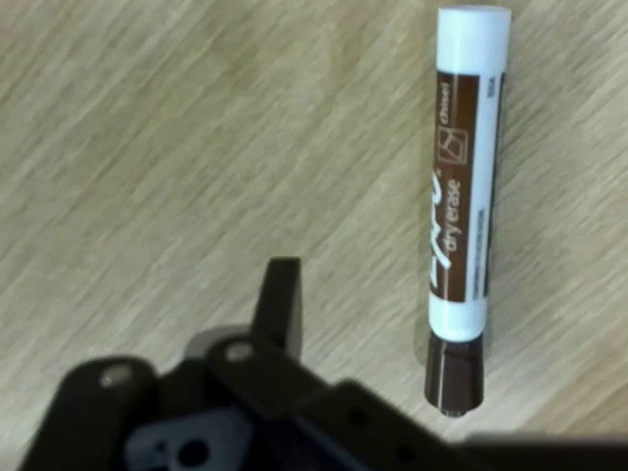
how far apart the marker @ (461, 194) and point (327, 53)
A. 1.1 in B. 2.1 in
B. 2.1 in
What's the distance from my viewpoint to the marker @ (461, 194)?
A. 7.0 in B. 14.5 in
A. 7.0 in
How far are point (226, 292) and point (583, 0) from each other?
A. 5.2 in B. 2.7 in
A. 5.2 in
Distance of point (226, 292) from the lens?
A. 3.4 in B. 8.5 in C. 13.5 in D. 5.3 in
B. 8.5 in
Now determine: point (583, 0) or point (83, 163), which is farther from the camera?
A. point (83, 163) B. point (583, 0)
A. point (83, 163)
Please determine whether point (355, 395) is closer to the camera than point (58, 86).
A. No B. Yes
B. Yes
State how much farther from the camera point (327, 53) is than point (114, 432).
A. 0.9 in B. 1.8 in C. 3.4 in D. 6.6 in
C. 3.4 in
